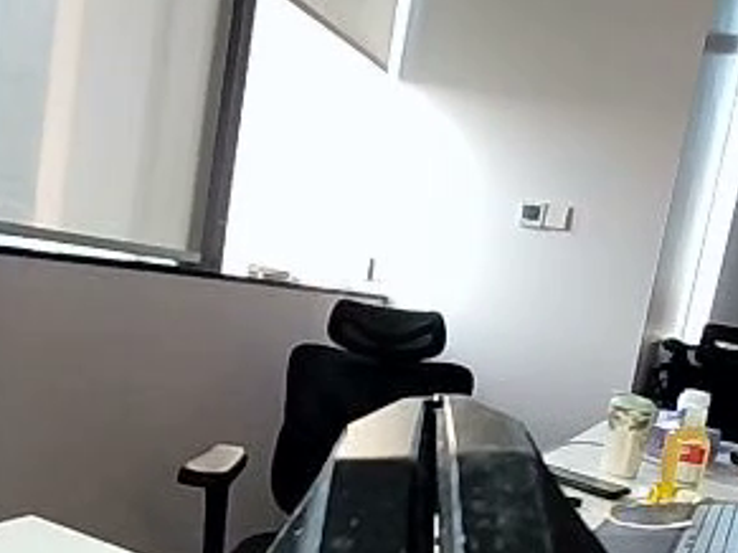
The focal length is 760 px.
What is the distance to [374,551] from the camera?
2.53 inches

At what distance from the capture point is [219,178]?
1.938m

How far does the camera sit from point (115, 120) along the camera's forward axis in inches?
66.72

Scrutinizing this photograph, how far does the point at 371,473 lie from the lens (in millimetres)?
74

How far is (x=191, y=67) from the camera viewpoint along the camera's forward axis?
186.9cm

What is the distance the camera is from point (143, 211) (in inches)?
70.44

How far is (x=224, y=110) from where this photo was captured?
1.942 m

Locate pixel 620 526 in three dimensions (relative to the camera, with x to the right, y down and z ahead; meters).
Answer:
(0.329, 0.327, 0.959)

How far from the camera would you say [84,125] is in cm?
163.1

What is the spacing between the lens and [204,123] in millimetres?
1923
